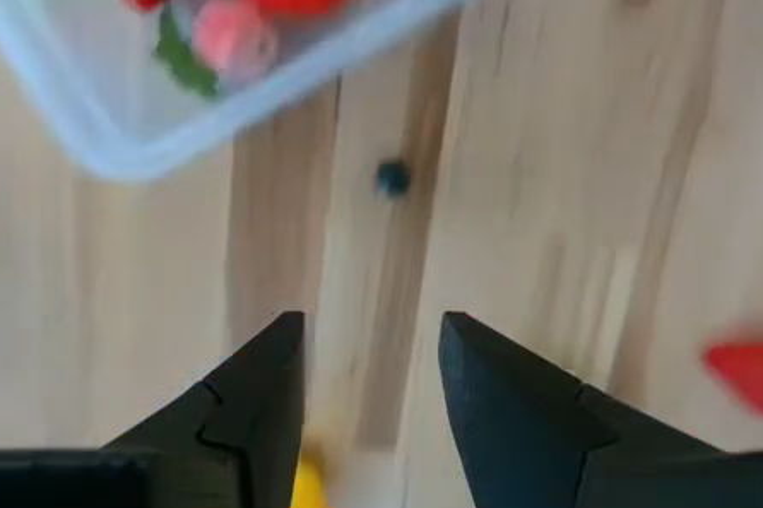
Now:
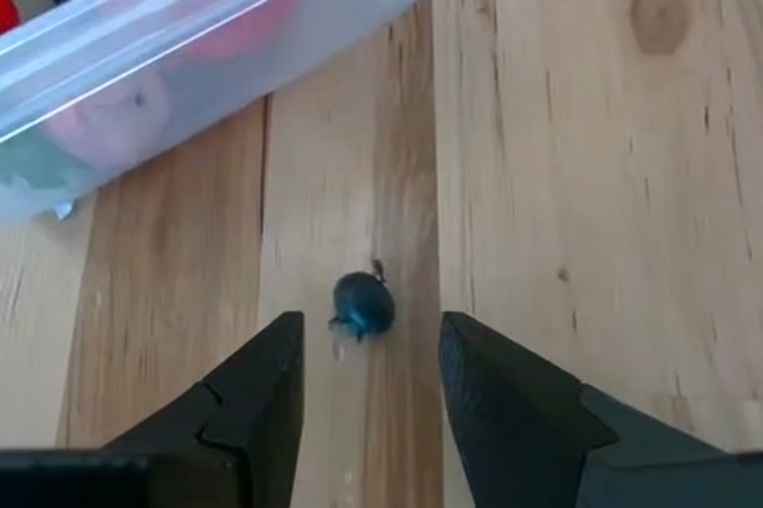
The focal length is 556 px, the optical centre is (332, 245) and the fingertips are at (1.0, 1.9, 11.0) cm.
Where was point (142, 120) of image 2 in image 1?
[262, 63]
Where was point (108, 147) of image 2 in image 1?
[244, 76]
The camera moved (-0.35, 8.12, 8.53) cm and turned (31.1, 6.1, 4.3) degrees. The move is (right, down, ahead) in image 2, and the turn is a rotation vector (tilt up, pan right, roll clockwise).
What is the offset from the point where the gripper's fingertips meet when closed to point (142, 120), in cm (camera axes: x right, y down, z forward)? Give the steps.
Same point in image 1: (262, 63)
Lens distortion: small
With the camera's turn undone = (262, 63) rotated by (-31.1, -6.1, -4.3) degrees = (200, 381)
Disparity in y = 381 - 120 = 261 px
Pixels from centre = 381 - 245 = 136 px
Depth = (focal length · move down - pixels from centre · move ahead) / disparity = (556 · 8.12 - 136 · 8.53) / 261 = (4514.72 - 1160.08) / 261 = 3354.64 / 261 = 12.9 cm
Right of the camera = (x - centre x) · depth / focal length = (142 - 332) · 12.9 / 556 = -4.4 cm
Down from the camera = (y - centre y) · depth / focal length = (120 - 245) · 12.9 / 556 = -2.9 cm
Offset = (right, down, depth) - fingertips = (-4.4, -2.9, 12.9) - (1.0, 1.9, 11.0) = (-5.4, -4.8, 1.9) cm
Is that point where the fingertips would close? no
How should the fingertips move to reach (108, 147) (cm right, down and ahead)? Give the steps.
Same point in image 1: (244, 76)
Lens distortion: small
With the camera's turn undone = (244, 76) rotated by (-31.1, -6.1, -4.3) degrees = (181, 395)
Disparity in y = 395 - 147 = 248 px
Pixels from centre = 395 - 245 = 150 px
Depth = (focal length · move down - pixels from centre · move ahead) / disparity = (556 · 8.12 - 150 · 8.53) / 248 = (4514.72 - 1279.5) / 248 = 3235.22 / 248 = 13.0 cm
Right of the camera = (x - centre x) · depth / focal length = (108 - 332) · 13.0 / 556 = -5.2 cm
Down from the camera = (y - centre y) · depth / focal length = (147 - 245) · 13.0 / 556 = -2.3 cm
Offset = (right, down, depth) - fingertips = (-5.2, -2.3, 13.0) - (1.0, 1.9, 11.0) = (-6.2, -4.2, 2.0) cm
Is that point where the fingertips would close? no
